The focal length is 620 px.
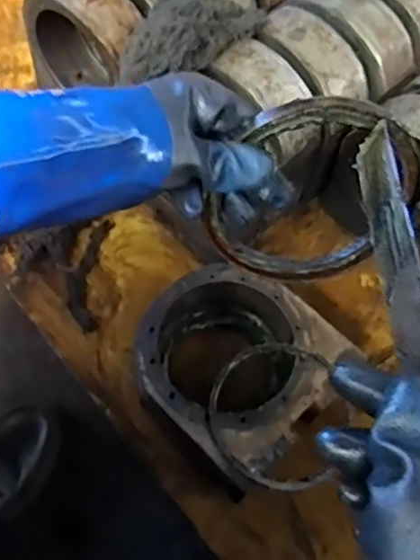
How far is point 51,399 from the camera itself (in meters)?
0.836

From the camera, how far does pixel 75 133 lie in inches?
13.13

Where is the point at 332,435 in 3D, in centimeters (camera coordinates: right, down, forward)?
(6.1, 7.8, 31.9)

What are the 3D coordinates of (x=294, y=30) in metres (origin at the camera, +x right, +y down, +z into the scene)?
(0.117, -0.346, 0.852)

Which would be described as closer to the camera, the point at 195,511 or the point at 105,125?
the point at 105,125

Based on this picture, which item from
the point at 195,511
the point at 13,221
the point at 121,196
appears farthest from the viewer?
the point at 195,511

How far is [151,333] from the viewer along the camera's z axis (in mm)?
777

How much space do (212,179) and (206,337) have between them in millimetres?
521

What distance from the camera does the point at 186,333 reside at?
88.1 cm

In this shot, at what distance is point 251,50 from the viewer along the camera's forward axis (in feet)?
2.719

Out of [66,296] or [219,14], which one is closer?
[219,14]

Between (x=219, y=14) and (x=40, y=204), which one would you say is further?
(x=219, y=14)

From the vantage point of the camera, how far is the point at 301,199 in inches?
39.12

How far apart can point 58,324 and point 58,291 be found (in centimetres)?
5.1

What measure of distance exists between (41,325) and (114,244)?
16.7cm

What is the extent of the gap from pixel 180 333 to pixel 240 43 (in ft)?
1.328

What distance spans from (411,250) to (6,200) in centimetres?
21.6

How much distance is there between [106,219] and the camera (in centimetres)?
96.8

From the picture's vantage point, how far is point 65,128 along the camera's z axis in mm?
332

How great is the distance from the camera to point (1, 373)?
853 mm

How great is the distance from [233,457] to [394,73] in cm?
58.7

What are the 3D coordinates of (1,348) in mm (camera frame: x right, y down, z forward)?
(-296, 97, 869)

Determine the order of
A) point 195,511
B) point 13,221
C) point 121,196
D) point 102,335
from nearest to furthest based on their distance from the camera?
point 13,221, point 121,196, point 195,511, point 102,335
